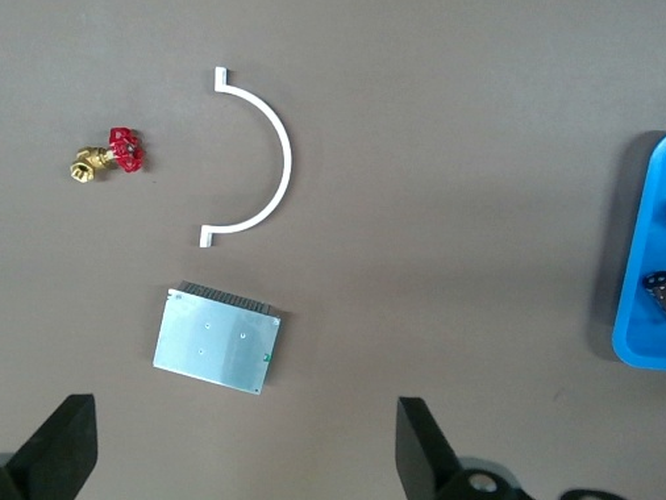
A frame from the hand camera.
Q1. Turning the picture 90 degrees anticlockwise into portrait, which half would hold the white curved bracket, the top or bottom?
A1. Bottom.

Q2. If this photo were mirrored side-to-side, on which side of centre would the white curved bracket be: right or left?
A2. Right.

